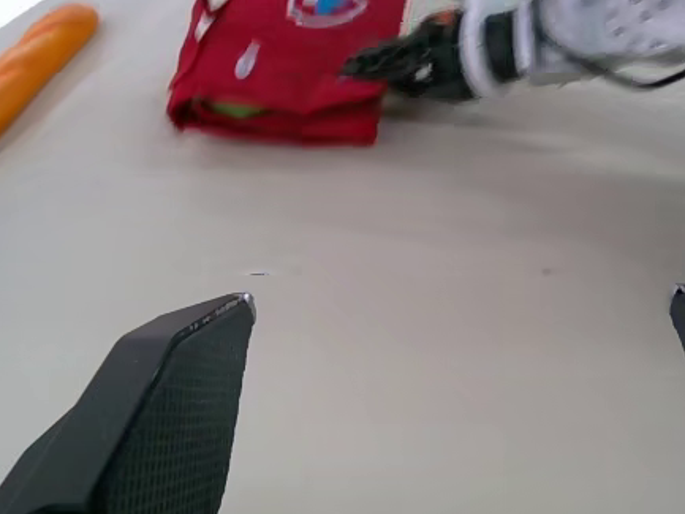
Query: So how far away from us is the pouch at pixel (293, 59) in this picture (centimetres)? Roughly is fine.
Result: 48
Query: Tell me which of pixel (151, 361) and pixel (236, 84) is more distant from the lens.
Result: pixel (236, 84)
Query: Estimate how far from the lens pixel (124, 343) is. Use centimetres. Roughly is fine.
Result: 8
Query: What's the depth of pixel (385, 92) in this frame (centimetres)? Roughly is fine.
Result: 45
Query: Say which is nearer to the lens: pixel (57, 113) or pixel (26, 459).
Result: pixel (26, 459)
